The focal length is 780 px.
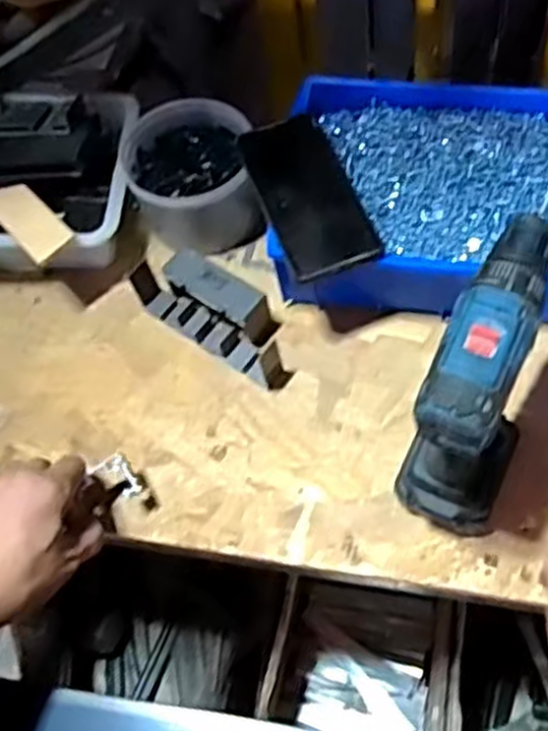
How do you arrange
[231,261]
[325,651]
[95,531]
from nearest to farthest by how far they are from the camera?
[95,531] < [231,261] < [325,651]

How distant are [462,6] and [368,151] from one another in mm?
250

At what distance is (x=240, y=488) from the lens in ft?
2.048

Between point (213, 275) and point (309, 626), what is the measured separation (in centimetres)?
63.8

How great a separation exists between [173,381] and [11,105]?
308 mm

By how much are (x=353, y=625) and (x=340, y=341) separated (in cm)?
57.9

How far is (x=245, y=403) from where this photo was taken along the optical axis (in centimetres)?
65.6

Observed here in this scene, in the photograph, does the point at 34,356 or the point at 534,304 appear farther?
the point at 34,356

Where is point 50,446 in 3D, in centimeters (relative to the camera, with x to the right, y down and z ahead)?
(-17.8, 6.3, 66.4)

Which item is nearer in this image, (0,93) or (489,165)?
(489,165)

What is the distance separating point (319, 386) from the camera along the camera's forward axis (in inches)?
25.70

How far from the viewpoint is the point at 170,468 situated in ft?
2.097

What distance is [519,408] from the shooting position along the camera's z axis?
0.624m

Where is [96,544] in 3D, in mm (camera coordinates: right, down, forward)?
(-121, 122, 577)

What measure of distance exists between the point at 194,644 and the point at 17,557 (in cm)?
67.6

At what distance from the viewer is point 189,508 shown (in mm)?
621

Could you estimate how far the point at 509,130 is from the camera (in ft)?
2.197

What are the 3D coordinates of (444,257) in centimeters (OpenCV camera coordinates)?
(13.7, -8.7, 61.5)

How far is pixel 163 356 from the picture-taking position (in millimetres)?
684

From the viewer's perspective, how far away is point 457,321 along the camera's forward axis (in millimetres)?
431

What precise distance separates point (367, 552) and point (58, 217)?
1.268ft

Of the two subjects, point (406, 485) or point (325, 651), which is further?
point (325, 651)

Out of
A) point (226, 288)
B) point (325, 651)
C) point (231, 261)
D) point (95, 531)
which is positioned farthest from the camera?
point (325, 651)
